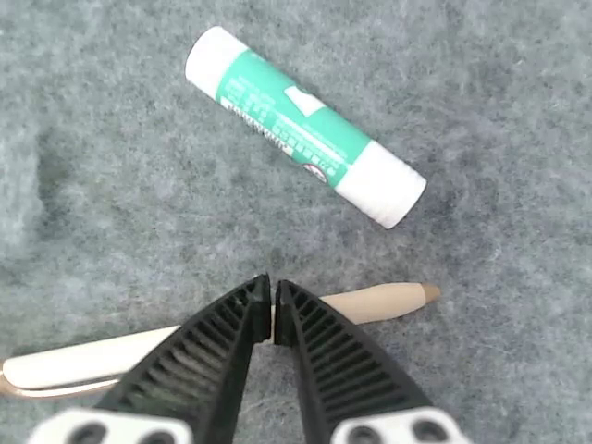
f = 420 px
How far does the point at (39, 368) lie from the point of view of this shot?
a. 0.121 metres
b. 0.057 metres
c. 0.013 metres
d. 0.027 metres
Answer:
a. 0.121 metres
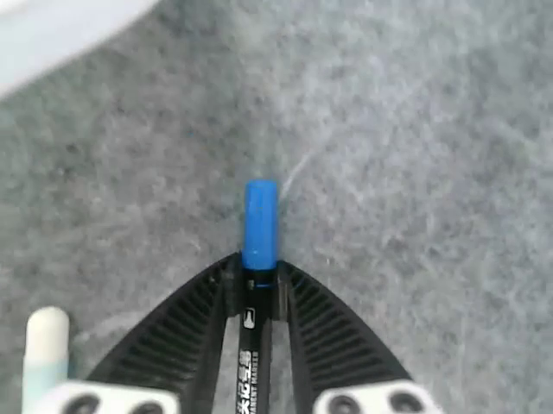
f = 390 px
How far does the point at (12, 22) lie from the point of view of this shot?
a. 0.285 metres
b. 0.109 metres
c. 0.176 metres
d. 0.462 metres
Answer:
b. 0.109 metres
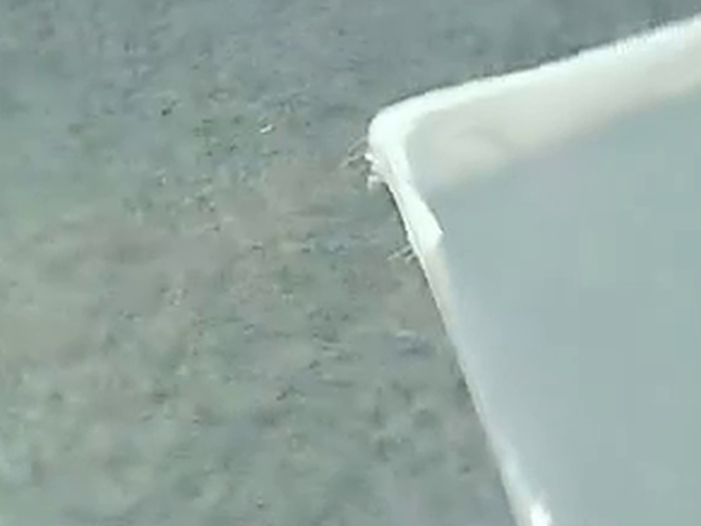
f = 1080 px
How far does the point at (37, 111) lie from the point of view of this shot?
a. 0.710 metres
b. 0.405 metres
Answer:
b. 0.405 metres
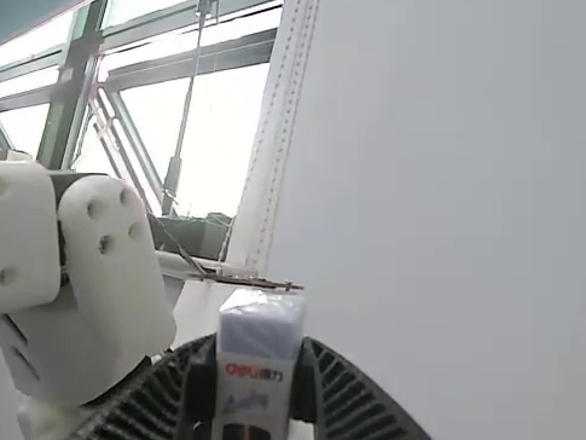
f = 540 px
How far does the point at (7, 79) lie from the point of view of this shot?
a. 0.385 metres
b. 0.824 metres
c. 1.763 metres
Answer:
c. 1.763 metres
